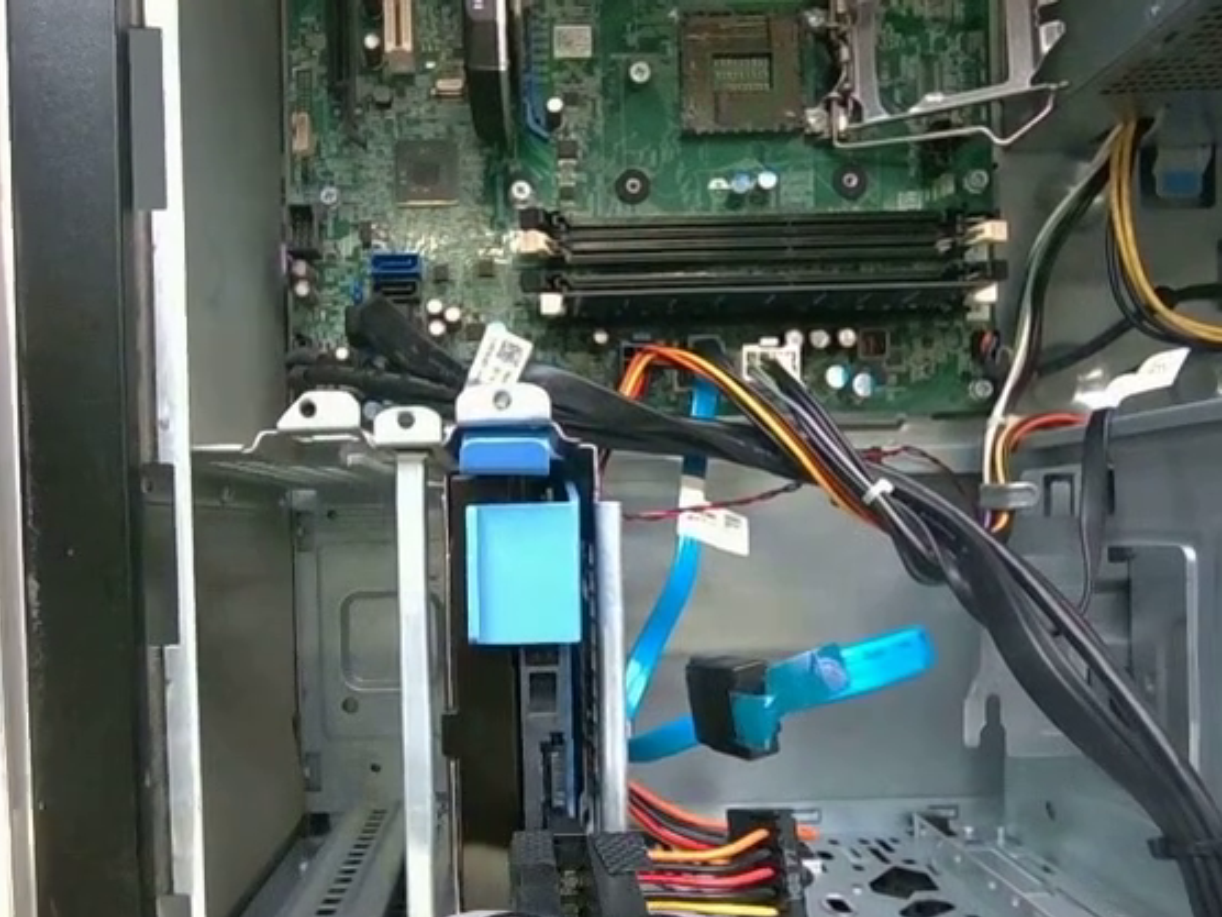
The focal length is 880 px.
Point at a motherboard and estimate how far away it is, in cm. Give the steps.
Position in the image: (601, 177)
Endpoints: (289, 207), (992, 207)
Span in pixels = 992 − 289 = 703 px
Physical span ≈ 24.0 cm
Depth = focal length × physical span ÷ span in pixels = 880 × 24.0 ÷ 703 = 30.0 cm
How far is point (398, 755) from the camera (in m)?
0.317
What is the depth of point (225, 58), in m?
0.242
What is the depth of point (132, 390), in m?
0.148
